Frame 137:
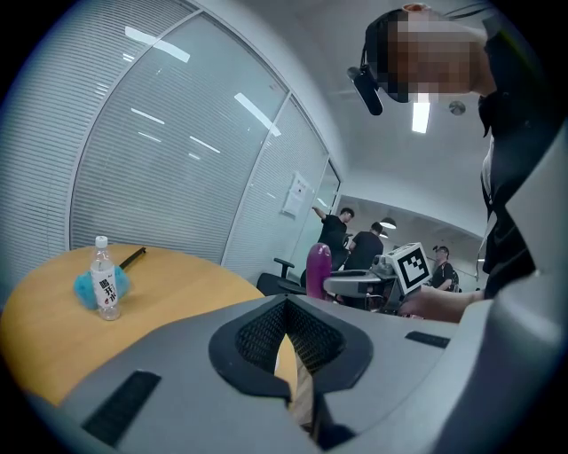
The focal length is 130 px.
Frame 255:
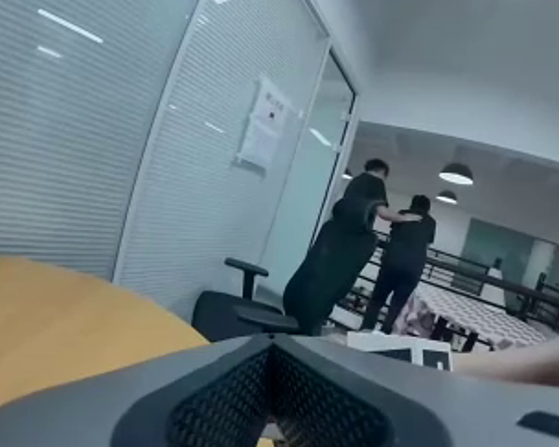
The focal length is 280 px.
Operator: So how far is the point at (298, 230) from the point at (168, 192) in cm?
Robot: 140 centimeters.
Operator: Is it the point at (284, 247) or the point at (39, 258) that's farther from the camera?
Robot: The point at (284, 247).
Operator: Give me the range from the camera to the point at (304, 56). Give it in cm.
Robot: 163 centimeters.
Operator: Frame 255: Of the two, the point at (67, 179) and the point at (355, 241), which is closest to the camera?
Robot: The point at (67, 179).
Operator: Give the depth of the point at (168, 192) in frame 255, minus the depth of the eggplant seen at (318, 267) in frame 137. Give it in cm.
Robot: 88 centimeters.
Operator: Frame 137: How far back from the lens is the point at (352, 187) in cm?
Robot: 255 centimeters.
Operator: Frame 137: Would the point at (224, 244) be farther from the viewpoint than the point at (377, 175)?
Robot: No.
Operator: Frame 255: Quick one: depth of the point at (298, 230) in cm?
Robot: 236 centimeters.
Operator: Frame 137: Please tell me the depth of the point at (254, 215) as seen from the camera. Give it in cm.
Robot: 120 centimeters.
